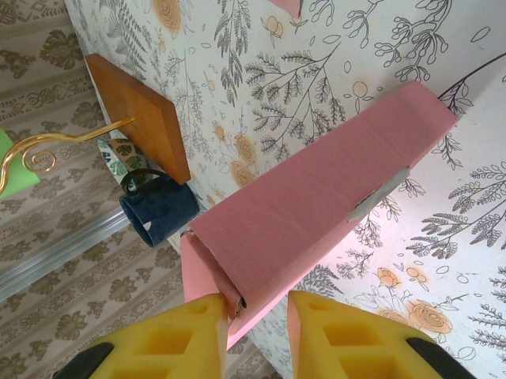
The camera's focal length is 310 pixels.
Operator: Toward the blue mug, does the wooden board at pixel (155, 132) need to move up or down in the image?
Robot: down
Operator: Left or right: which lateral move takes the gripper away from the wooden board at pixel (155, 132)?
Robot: right
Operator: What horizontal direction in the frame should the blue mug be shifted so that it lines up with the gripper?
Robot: right
